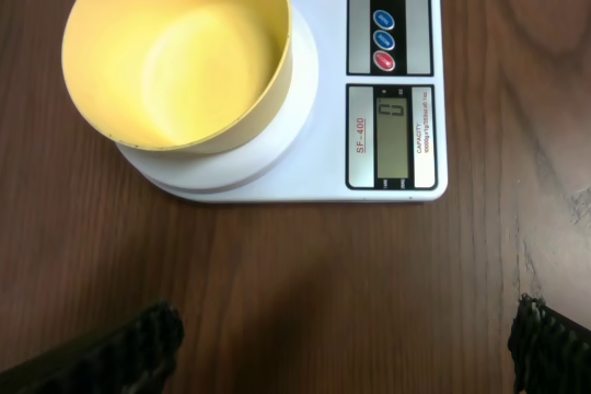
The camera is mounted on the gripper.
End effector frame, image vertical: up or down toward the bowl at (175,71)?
up
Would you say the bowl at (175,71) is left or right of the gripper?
left
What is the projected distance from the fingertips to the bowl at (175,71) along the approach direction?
6.2 in
